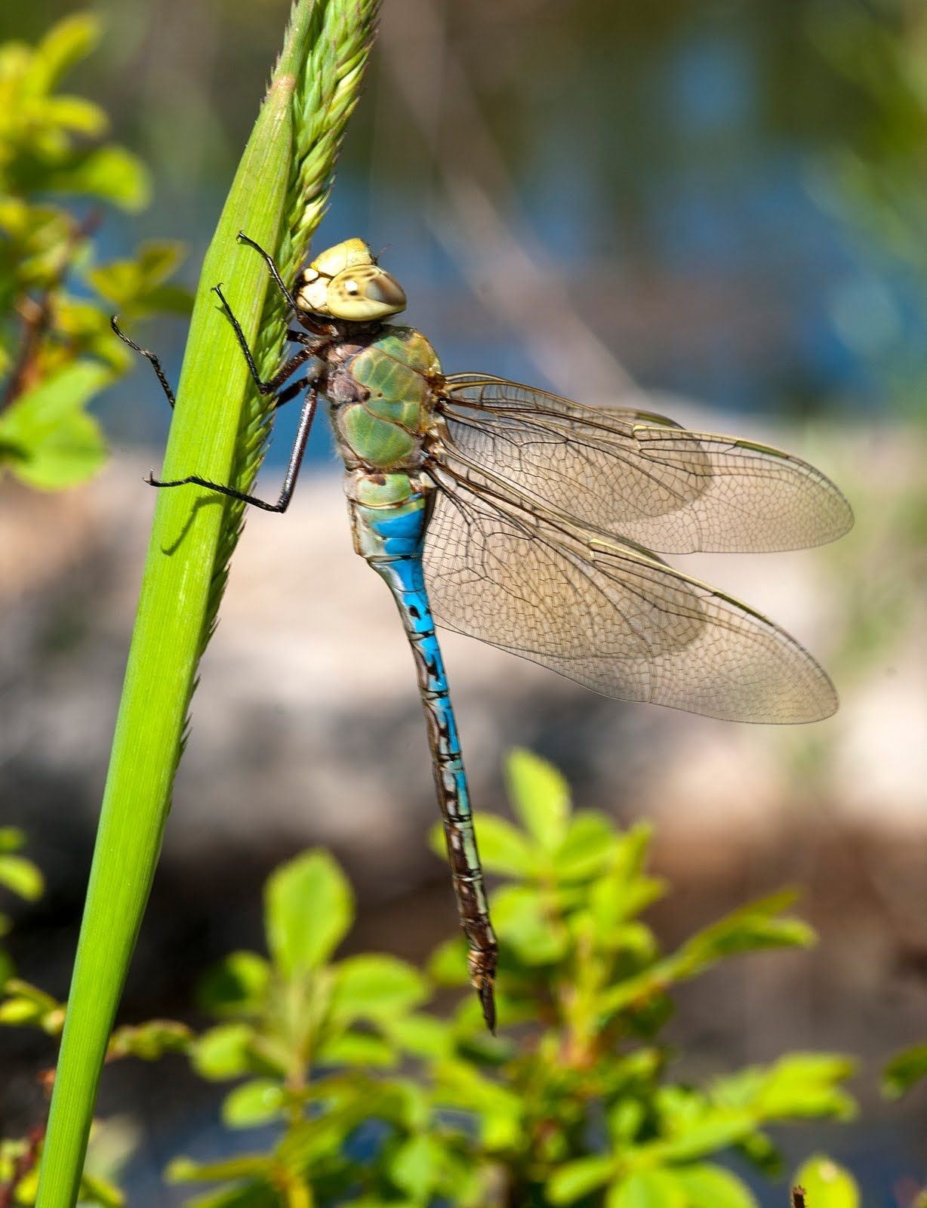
<question>camera to the dragonfly @ <535, 529> distance pls
Measure in cm. No need to be exact.</question>
<answer>about 15 centimeters</answer>
